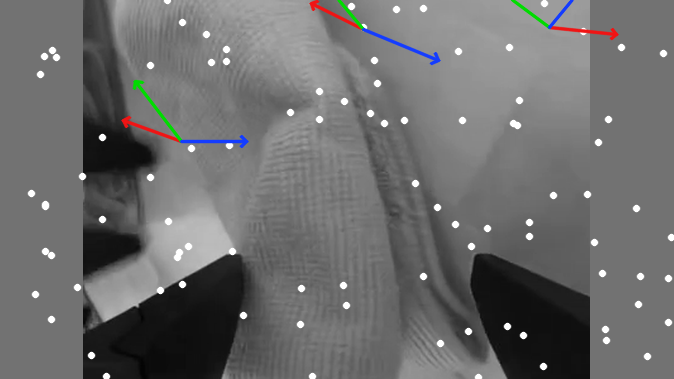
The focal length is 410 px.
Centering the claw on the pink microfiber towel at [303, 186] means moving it 0.016 m left and 0.024 m up.
